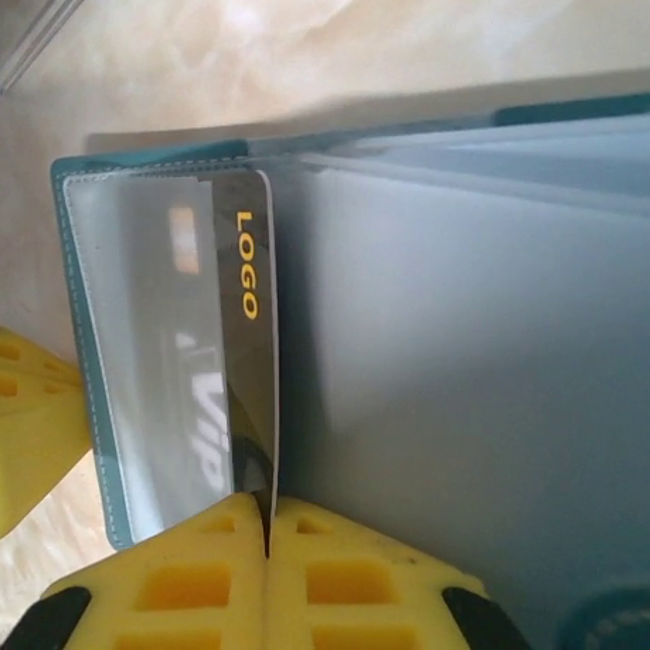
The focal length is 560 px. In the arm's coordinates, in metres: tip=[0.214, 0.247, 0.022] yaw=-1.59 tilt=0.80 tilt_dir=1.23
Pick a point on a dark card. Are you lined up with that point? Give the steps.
Dark card: pixel (249, 353)
Spot straight below the gripper: (319, 496)
Offset right in the image ~ -0.008 m
Offset up in the image ~ 0.028 m
Image right, in the arm's axes = (cos(yaw), sin(yaw)) = (cos(-1.59), sin(-1.59)) = (-0.019, -1.000)
Image up, in the arm's axes = (-sin(yaw), cos(yaw)) = (1.000, -0.019)
Move = offset right * image right + offset up * image up = -0.008 * (-0.019, -1.000) + 0.028 * (1.000, -0.019) = (0.028, 0.007) m
New position = tip + move = (0.214, 0.247) + (0.028, 0.007) = (0.242, 0.254) m
Distance to move = sqrt(0.028**2 + 0.007**2) = 0.029 m
Lined up (within 0.02 m)? 0.029 >= 0.02, so no
